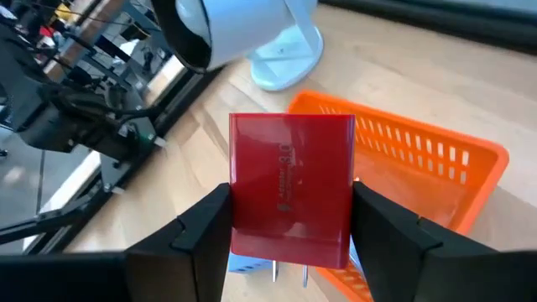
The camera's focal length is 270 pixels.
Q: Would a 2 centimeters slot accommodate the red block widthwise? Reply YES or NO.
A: NO
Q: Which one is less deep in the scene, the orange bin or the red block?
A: The red block, it seems.
